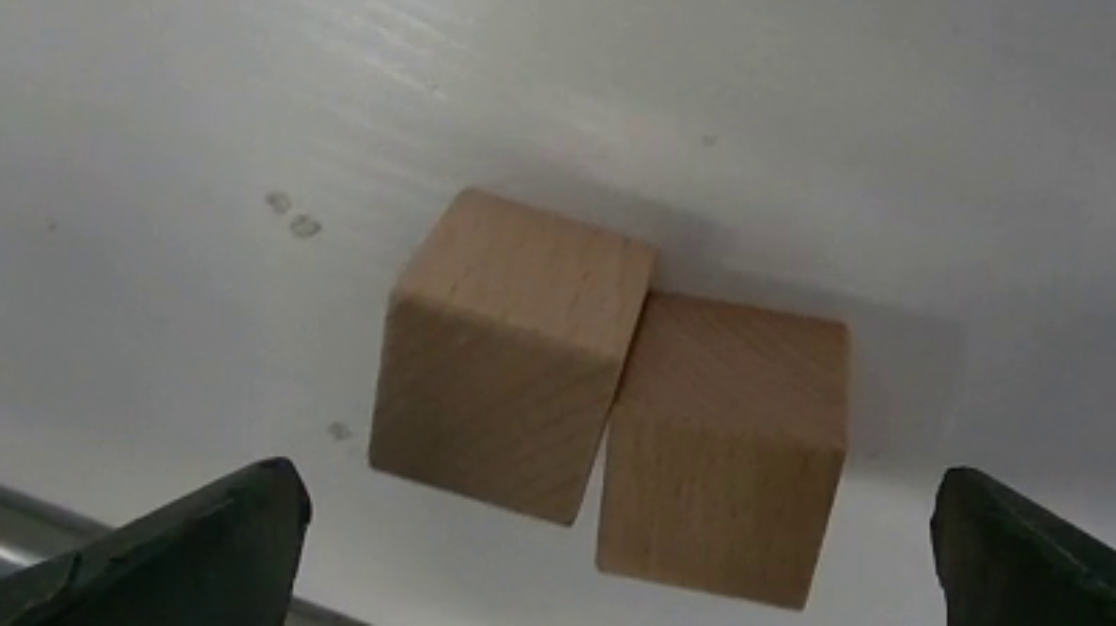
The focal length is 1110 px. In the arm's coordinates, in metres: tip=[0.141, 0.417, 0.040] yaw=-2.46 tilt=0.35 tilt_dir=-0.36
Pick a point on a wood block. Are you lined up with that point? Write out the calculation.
Wood block: at (514, 305)
Where the gripper would land: (614, 492)
Gap right in the image ≈ -0.014 m
Gap up in the image ≈ 0.024 m
Image right, in the arm's axes = (cos(yaw), sin(yaw)) = (cos(-2.46), sin(-2.46)) = (-0.777, -0.630)
Image up, in the arm's axes = (-sin(yaw), cos(yaw)) = (0.630, -0.777)
Move = gap right * image right + gap up * image up = -0.014 * (-0.777, -0.630) + 0.024 * (0.630, -0.777) = (0.026, -0.010) m
Target = tip + move = (0.141, 0.417) + (0.026, -0.010) = (0.167, 0.407) m
Distance to move = sqrt(0.026^2 + (-0.010)^2) = 0.028 m
Lined up (within 0.02 m)? 0.028 >= 0.02, so no
